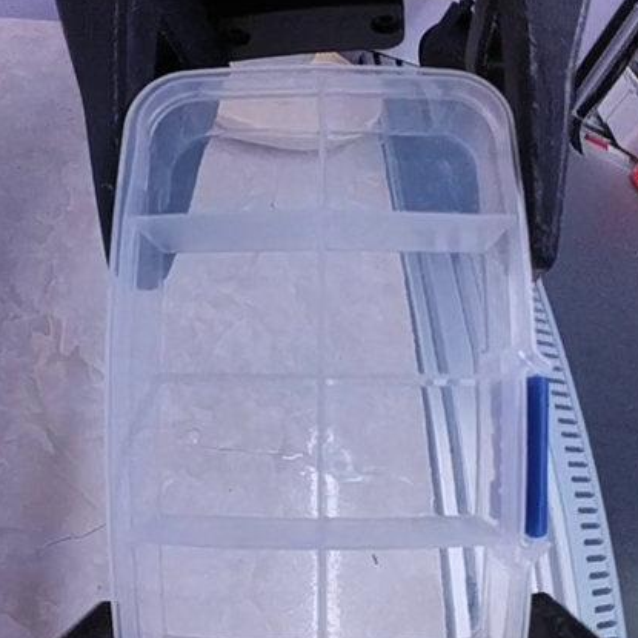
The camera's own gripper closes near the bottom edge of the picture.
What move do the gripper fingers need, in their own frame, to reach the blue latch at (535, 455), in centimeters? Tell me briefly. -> Should be 3.1cm to the right, 4.1cm up and 0.1cm back.
